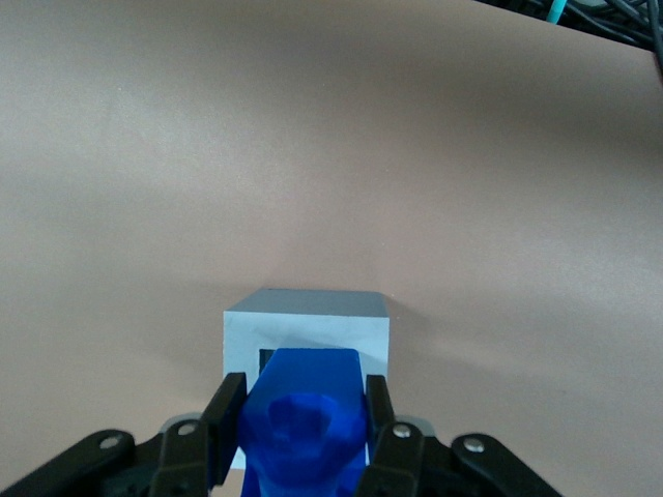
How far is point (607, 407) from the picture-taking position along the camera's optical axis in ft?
0.95

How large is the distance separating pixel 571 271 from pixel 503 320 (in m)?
0.06

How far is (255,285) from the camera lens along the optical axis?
29.3cm

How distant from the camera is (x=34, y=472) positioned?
3.51 inches

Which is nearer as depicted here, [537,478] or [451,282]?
[537,478]

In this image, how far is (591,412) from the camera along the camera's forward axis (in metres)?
0.29

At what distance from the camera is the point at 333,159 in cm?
28.5

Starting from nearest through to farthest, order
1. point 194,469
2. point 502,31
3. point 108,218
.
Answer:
point 194,469 → point 502,31 → point 108,218

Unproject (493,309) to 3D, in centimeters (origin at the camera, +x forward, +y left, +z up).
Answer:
(28.7, -11.4, -4.3)

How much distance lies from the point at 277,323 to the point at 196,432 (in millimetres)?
112

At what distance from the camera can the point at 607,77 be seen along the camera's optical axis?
27.4 cm

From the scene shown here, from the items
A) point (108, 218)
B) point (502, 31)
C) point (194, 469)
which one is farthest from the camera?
point (108, 218)

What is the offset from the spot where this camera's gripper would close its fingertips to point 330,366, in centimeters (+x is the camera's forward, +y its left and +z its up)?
(2.4, -0.7, 0.1)

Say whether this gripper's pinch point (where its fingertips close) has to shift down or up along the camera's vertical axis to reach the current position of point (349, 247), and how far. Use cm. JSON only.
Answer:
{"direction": "up", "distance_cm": 5.4}

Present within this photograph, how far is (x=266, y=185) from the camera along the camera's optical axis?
28.8 centimetres

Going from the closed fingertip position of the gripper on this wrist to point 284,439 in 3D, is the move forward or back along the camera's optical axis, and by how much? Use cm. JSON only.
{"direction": "back", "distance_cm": 2.8}

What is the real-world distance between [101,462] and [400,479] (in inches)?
2.73

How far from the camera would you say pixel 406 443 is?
3.92 inches

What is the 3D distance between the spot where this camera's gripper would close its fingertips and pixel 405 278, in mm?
150

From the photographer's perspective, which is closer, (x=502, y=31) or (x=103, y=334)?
(x=502, y=31)

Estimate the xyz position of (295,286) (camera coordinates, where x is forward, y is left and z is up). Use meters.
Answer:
(0.292, 0.030, -0.027)

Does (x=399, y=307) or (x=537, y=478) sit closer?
(x=537, y=478)

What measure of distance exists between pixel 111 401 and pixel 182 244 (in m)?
0.13

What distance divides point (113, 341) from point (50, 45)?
8.78 inches

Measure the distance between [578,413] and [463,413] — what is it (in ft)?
0.28

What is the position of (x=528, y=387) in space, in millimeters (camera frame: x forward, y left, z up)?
(290, -141, -102)

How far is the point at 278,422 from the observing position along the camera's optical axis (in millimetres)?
132
